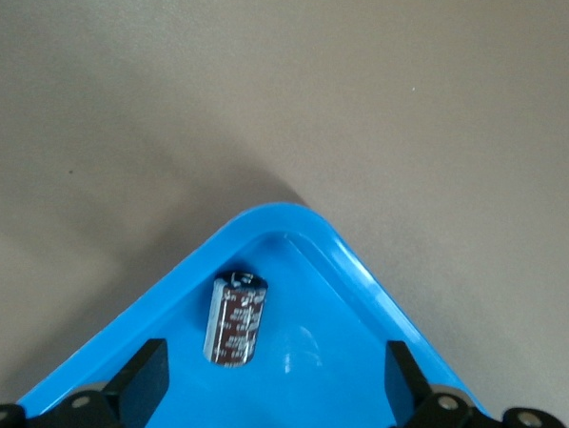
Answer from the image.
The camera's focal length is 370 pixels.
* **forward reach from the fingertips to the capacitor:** 2.9 centimeters.
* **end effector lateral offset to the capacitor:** Left by 2.2 centimeters.
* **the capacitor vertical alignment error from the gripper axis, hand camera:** Up by 2.3 centimeters.
